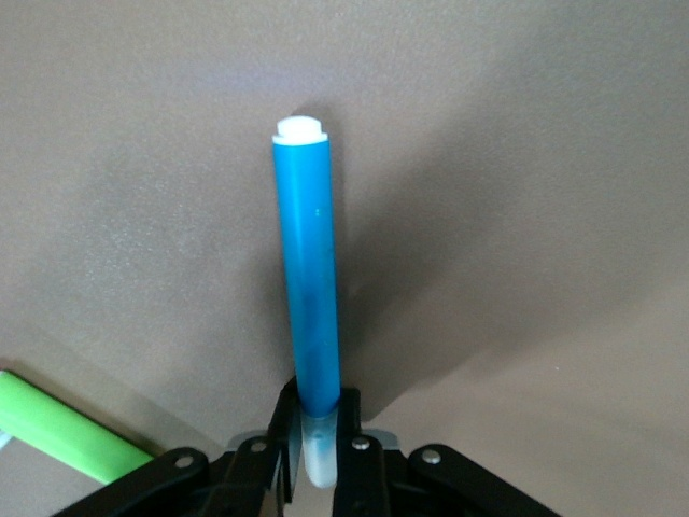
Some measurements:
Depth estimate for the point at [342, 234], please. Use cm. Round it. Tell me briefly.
From the lens, the point at [342, 234] is about 13 cm away.
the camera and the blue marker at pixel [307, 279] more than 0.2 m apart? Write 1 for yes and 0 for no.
0
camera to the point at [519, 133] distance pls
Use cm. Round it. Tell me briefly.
The camera sees the point at [519, 133] at a depth of 12 cm.
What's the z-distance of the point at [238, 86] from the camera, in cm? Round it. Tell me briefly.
The camera sees the point at [238, 86] at a depth of 12 cm.
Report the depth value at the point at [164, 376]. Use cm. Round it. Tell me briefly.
From where the picture was taken, the point at [164, 376] is about 16 cm away.
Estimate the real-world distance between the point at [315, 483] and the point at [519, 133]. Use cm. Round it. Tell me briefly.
A string stretched from the point at [315, 483] to the point at [519, 133] would measure 15 cm.
